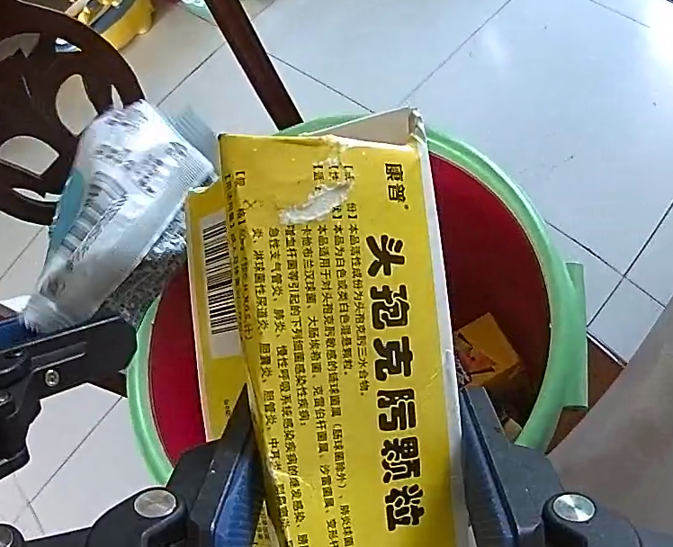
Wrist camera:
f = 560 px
> Guess how far point (636, 509) is from the lens. In centimeters, please. Leave out the unit.
13.9
> Guess how far point (234, 78) is from the lens. In centimeters, please. Leave out the unit.
134.0
> Guess how far point (396, 5) is from the lens. In centimeters, please. Leave out the unit.
128.6
> Guess how far point (438, 432) is from the lens. In centimeters, please. Leave out the unit.
10.1
> Guess how far point (651, 156) is from the lens. In centimeters, please. Leave out the unit.
93.8
> Guess how far point (497, 302) is from the lens. In centimeters, please. Leave out the unit.
36.8
